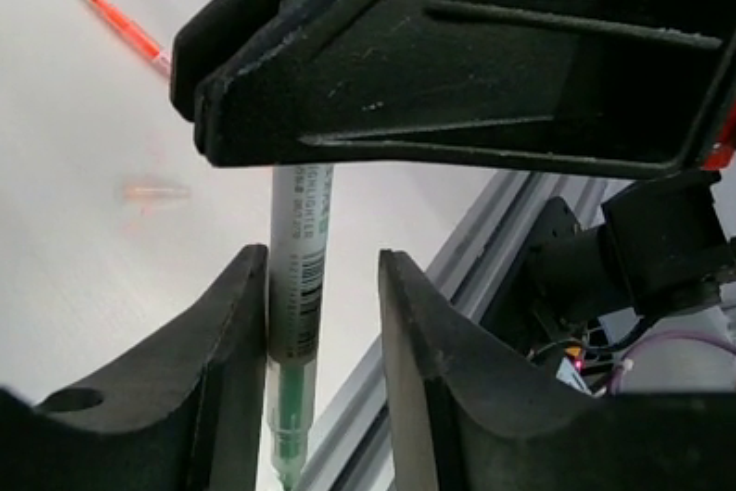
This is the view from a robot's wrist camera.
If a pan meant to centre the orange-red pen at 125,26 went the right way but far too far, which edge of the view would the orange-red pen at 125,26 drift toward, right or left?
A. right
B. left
A. right
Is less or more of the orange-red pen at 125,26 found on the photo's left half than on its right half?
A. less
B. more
B. more
